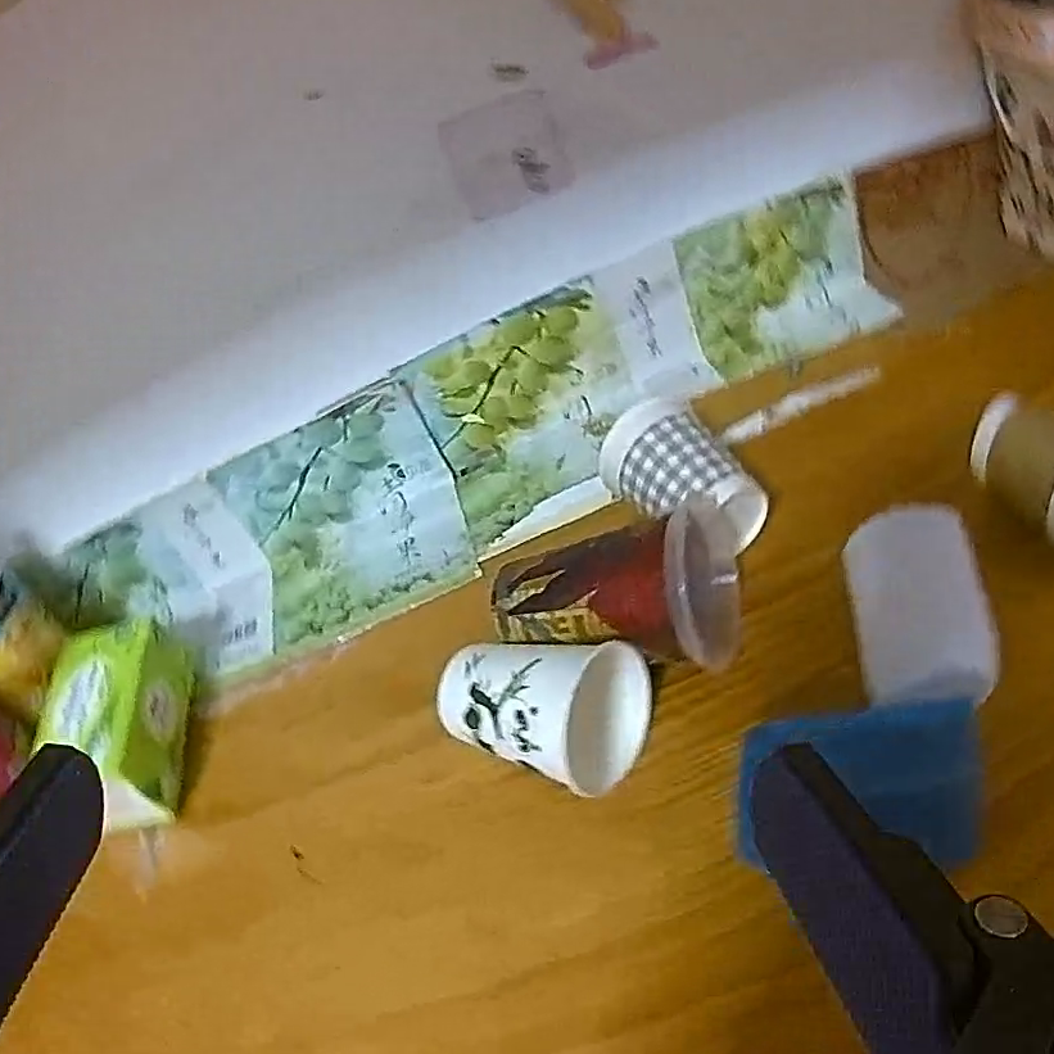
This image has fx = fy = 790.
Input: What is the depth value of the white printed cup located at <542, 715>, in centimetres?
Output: It's about 32.7 cm away.
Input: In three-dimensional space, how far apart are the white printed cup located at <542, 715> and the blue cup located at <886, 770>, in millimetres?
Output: Somewhere around 146 mm.
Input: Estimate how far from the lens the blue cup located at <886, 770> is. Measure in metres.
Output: 0.241 m from the camera.
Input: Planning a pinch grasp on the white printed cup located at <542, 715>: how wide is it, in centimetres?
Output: I'd estimate 5.8 cm.
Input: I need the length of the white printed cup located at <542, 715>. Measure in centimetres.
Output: I'd guess 10.1 cm.
